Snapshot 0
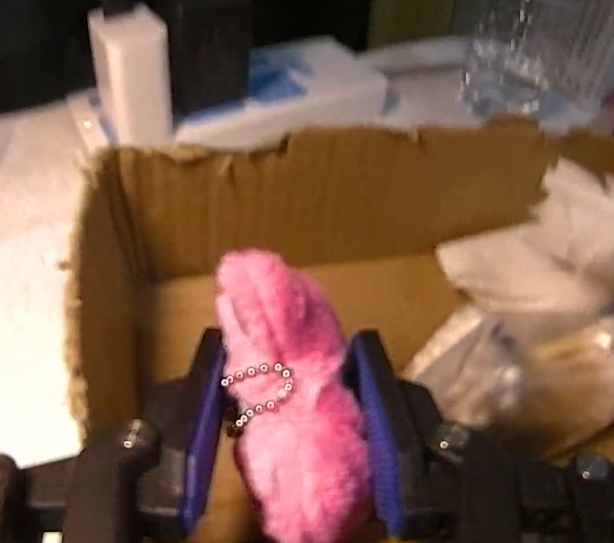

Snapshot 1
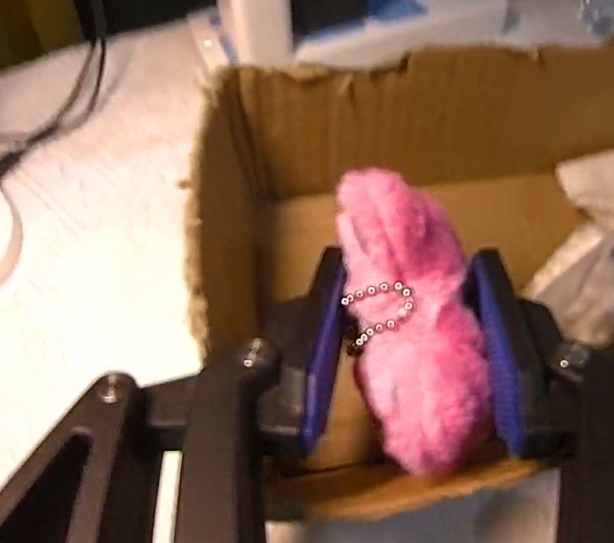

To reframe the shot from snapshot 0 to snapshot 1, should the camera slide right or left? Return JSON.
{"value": "left"}
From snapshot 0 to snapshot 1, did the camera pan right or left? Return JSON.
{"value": "left"}
